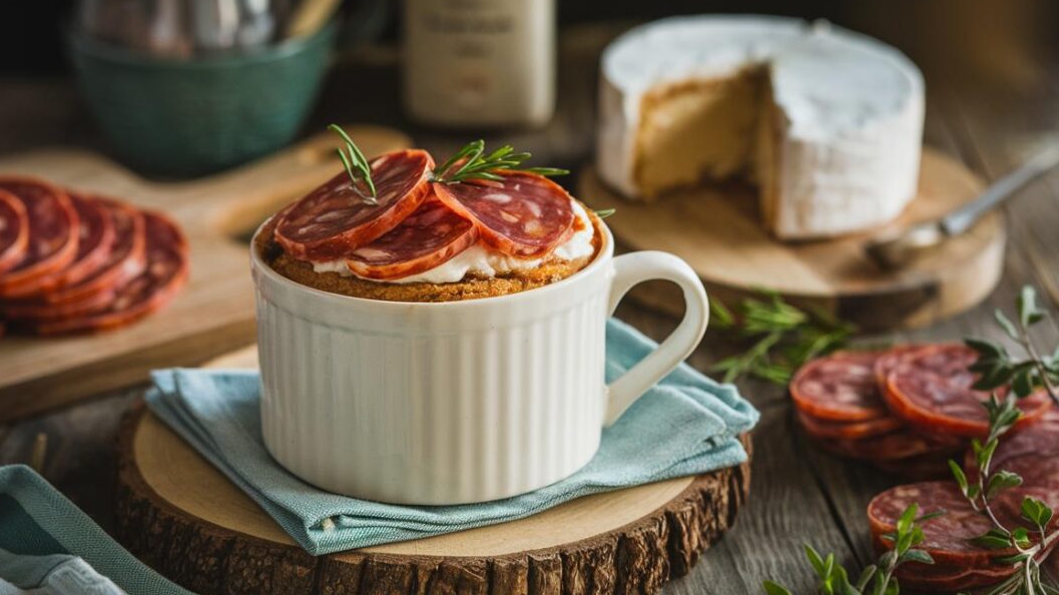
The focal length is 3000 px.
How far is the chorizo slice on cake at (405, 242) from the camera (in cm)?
96.0
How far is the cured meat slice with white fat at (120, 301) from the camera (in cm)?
112.0
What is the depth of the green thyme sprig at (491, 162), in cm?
98.3
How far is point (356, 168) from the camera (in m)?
0.98
